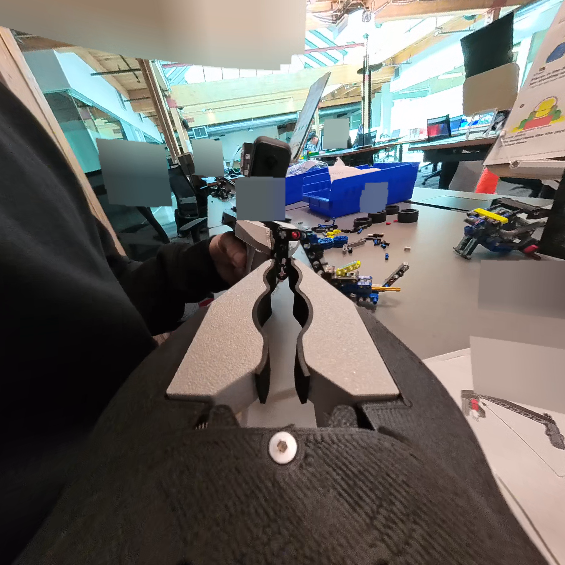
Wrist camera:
is the spot at pixel (84, 228) more distant from the lens than the spot at pixel (8, 478)
yes

is the spot at pixel (530, 131) more distant from the lens than the spot at pixel (543, 480)
yes

is the spot at pixel (58, 212) more distant from the lens than the spot at pixel (161, 102)
no

From this vantage point, how far off is the spot at pixel (262, 289) in centimeters? Tell me briefly.
Close to 10.5cm.

Could you work out the distance between the spot at pixel (8, 478) and the spot at pixel (530, 131) in centimeters? Tell me briefly.
approx 73.2cm

Please give distance of the spot at pixel (84, 228) from the spot at pixel (58, 212). In centimeters, please. Tell me briefly.
Around 3.7cm, point to point.

How far does the spot at pixel (543, 480) sit from the spot at pixel (262, 289) in centimeters? Tell me briefly.
It comes to 17.7cm.

